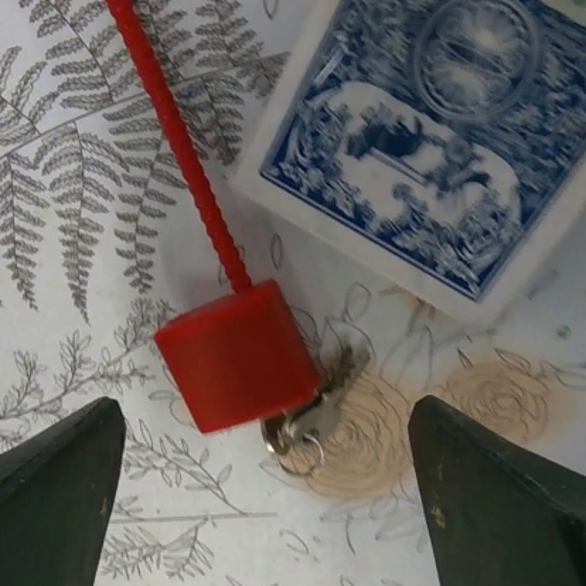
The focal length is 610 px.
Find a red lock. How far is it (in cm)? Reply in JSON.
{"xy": [231, 347], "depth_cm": 15.4}
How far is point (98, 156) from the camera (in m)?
0.163
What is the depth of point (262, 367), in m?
0.154
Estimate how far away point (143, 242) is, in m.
0.169
